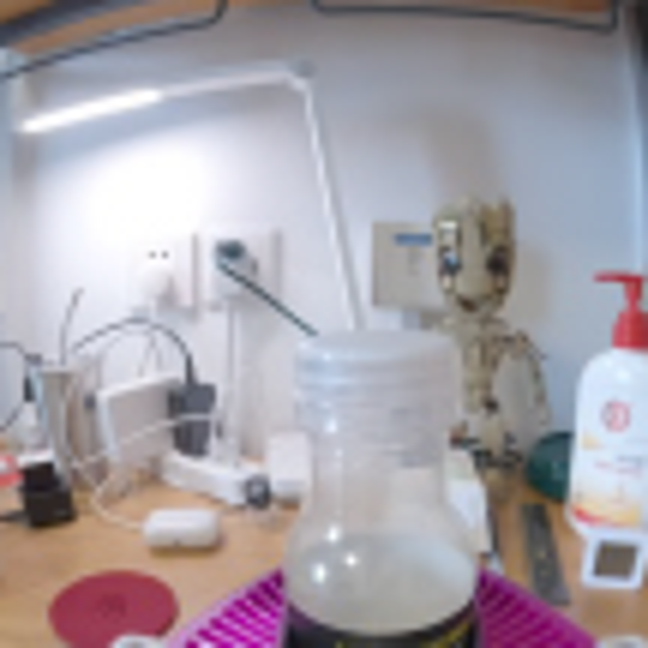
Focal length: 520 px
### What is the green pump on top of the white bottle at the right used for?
The pump is red, not green; it dispenses the contents

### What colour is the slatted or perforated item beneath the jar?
Purple-magenta

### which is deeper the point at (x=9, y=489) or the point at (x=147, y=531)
The point at (x=9, y=489)

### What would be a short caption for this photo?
Cluttered desk with a clear jar in front

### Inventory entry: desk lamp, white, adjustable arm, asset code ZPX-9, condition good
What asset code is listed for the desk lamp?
ZPX-9

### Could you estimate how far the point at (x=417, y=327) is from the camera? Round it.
55 cm

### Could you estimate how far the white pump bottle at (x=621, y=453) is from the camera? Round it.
31 cm

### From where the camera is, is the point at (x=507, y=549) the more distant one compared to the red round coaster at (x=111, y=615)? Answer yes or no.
Yes

